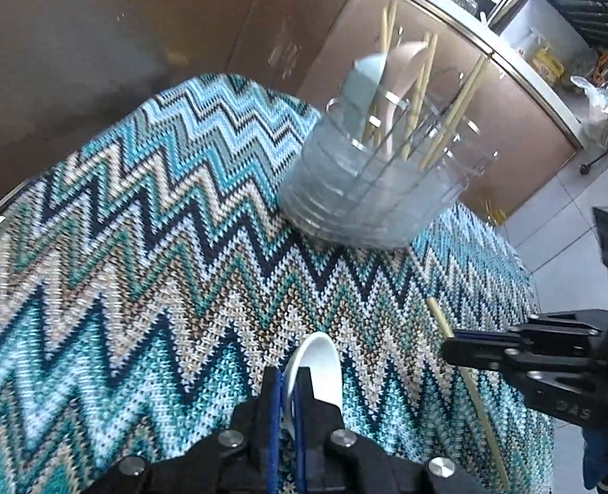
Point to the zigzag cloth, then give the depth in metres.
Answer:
[110, 280], 0.164 metres

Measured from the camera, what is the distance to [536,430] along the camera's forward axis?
0.251 meters

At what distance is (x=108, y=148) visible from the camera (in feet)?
0.728

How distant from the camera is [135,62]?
26.6cm

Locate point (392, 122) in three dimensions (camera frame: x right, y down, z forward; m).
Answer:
(0.054, -0.077, 0.180)

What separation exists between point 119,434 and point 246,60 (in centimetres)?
59.7

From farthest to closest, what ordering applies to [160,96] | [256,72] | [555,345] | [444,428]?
[256,72] > [160,96] > [444,428] > [555,345]

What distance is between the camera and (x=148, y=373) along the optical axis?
144mm

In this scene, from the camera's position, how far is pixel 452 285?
1.049ft

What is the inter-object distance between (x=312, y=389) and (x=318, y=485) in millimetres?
42

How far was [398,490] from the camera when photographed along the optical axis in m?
0.055

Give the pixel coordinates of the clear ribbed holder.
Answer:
[374, 185]

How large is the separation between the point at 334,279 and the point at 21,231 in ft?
0.755

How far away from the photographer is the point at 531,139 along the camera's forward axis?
845 millimetres

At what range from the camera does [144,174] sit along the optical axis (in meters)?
0.224

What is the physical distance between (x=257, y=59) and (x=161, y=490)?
2.217 feet

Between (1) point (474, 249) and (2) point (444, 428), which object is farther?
(1) point (474, 249)

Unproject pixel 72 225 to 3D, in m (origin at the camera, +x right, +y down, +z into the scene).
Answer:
(-0.152, -0.020, 0.171)
